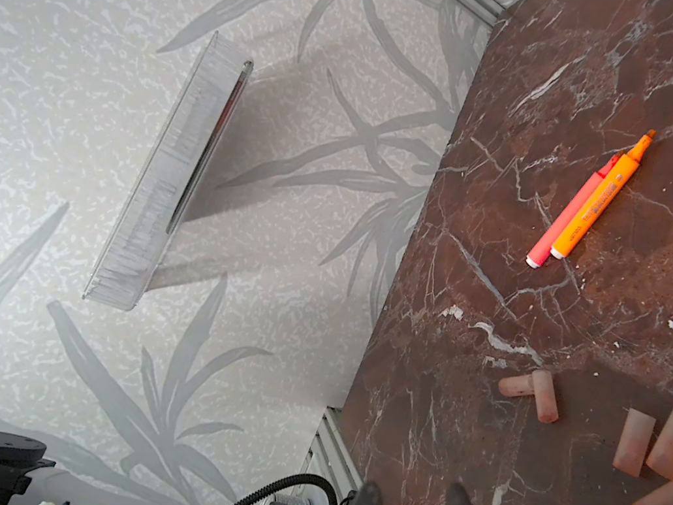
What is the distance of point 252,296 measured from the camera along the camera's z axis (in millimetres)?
755

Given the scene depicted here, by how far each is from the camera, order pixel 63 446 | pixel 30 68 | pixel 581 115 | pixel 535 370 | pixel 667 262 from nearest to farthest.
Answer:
pixel 667 262
pixel 535 370
pixel 581 115
pixel 30 68
pixel 63 446

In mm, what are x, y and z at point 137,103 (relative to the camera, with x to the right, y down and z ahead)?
(-279, -202, 692)

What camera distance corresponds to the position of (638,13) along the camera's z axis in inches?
15.59

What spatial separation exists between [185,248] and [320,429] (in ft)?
1.184

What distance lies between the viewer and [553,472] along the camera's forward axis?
308 mm

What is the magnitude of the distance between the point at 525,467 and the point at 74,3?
0.767 metres

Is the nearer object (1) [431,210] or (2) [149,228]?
(2) [149,228]

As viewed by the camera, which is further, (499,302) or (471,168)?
(471,168)

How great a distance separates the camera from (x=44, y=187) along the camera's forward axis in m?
0.681

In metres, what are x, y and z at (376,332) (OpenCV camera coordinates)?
(0.070, 0.121, 0.713)

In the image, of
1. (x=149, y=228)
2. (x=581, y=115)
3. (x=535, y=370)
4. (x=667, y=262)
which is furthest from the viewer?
(x=149, y=228)

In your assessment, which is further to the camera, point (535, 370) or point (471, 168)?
point (471, 168)

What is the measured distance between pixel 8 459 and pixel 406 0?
30.60 inches

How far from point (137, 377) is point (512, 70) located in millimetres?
707

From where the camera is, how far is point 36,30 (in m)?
0.659

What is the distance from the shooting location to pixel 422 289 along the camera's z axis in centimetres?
61.8

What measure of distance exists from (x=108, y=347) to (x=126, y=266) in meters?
0.180

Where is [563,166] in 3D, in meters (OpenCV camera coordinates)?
(0.234, -0.082, 0.422)

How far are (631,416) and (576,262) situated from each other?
0.141m

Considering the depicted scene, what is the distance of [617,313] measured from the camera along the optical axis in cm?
30.2

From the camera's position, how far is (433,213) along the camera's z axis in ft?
2.214

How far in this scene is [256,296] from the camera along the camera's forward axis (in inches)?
29.72
